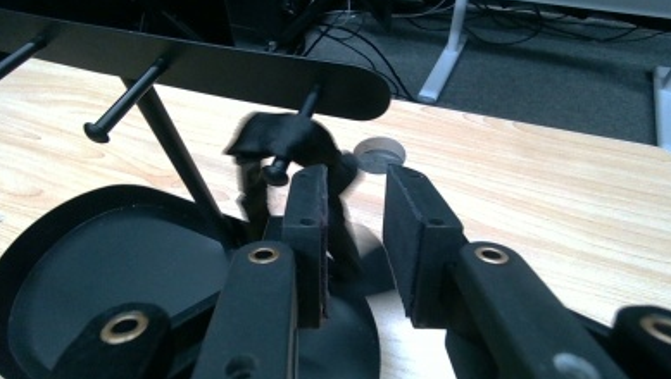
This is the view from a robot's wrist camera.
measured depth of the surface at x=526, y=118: 130.1 cm.
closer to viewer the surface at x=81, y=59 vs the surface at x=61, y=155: The surface at x=81, y=59.
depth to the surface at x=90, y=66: 16.5 cm.
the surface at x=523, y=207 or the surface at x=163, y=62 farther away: The surface at x=523, y=207.
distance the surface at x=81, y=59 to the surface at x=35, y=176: 29.2 cm.
